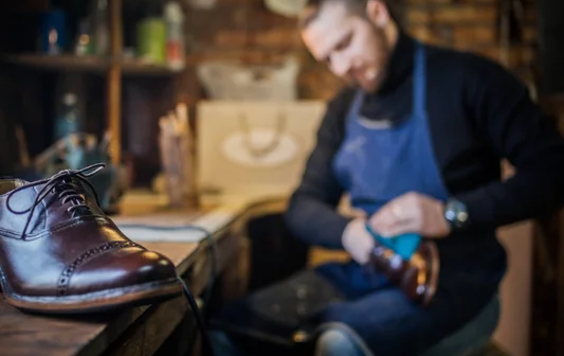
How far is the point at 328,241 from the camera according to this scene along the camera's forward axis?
1.55 m

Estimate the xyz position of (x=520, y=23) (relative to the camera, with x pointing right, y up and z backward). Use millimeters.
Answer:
(996, 644, -2548)

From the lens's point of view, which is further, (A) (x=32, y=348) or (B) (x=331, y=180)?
(B) (x=331, y=180)

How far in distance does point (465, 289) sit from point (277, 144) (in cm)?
120

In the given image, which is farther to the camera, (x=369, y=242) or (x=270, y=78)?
(x=270, y=78)

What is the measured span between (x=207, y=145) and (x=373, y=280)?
3.56 feet

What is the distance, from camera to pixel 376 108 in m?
1.63

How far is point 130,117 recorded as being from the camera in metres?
2.76

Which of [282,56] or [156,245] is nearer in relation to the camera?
[156,245]

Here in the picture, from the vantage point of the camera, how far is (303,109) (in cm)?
241

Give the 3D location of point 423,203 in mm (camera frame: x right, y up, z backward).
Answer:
(314, -57, -1351)

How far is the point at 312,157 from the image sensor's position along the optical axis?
1774 millimetres

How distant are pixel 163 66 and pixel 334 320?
1.55m

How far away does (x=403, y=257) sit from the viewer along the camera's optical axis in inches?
52.8

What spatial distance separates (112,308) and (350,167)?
42.1 inches

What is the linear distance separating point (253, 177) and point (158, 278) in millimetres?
1715

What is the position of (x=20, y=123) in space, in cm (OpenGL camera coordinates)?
(-95, 20, -221)

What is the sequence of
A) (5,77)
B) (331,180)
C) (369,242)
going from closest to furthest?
(369,242) < (331,180) < (5,77)

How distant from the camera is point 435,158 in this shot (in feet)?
4.90

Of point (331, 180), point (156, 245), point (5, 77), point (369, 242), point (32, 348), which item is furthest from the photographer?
point (5, 77)

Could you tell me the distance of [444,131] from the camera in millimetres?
1496

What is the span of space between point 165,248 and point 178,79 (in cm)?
174

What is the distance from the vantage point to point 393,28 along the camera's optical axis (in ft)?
5.29
